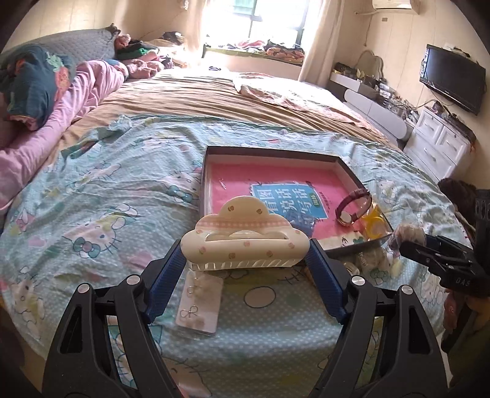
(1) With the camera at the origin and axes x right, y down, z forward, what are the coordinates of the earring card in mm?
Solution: [-44, 107, 165]
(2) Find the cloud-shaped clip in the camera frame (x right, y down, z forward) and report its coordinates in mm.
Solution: [0, 24, 102]
